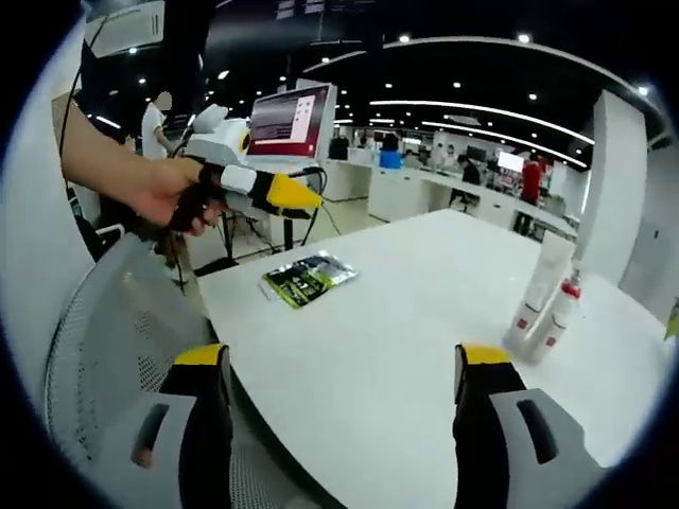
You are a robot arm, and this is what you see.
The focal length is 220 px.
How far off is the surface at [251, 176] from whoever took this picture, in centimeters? 18.7 centimeters.
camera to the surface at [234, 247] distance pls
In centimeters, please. 200.4 centimeters.
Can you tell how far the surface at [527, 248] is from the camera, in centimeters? 70.9 centimeters.
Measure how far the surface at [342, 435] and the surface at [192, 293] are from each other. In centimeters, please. 161.0 centimeters.
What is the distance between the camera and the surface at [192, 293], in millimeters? 1353 millimeters.
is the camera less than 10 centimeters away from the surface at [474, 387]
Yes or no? Yes.
